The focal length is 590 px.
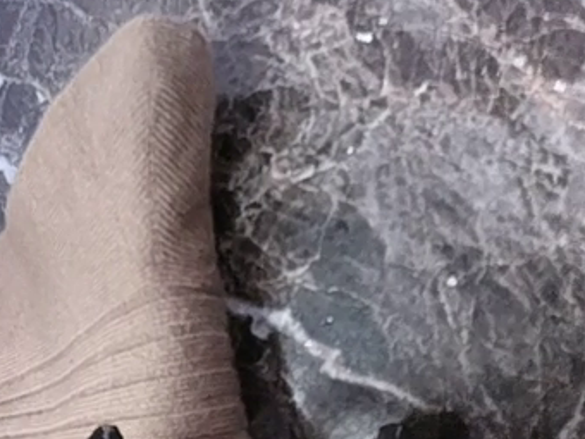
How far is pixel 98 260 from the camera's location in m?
0.123

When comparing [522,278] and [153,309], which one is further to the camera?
[153,309]

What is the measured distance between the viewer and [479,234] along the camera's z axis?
0.318 feet

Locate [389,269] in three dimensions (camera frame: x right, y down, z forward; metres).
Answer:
(0.017, 0.009, 0.105)

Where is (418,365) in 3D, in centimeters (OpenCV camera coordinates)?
(2.2, 2.5, 9.9)

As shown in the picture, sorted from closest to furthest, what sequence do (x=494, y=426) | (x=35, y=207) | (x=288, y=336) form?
(x=494, y=426) < (x=288, y=336) < (x=35, y=207)

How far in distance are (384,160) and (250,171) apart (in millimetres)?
30

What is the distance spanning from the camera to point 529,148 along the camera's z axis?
0.094 m

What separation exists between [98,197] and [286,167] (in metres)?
0.041

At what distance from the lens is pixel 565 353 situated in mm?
86

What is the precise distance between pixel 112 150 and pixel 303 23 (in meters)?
0.049

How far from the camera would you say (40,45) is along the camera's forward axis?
0.175 meters

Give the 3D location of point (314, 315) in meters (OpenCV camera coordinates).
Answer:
(0.004, 0.018, 0.111)

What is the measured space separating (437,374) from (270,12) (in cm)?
8.4

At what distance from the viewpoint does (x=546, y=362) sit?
0.288 feet

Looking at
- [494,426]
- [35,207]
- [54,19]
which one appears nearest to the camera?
[494,426]

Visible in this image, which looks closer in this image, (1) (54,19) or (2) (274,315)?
(2) (274,315)

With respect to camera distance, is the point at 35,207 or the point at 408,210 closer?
the point at 408,210

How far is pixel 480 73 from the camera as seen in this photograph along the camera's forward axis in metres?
0.100

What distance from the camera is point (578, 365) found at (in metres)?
0.085

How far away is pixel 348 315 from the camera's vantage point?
0.351ft

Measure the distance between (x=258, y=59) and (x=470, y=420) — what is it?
8.5 centimetres

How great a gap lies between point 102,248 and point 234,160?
0.034m
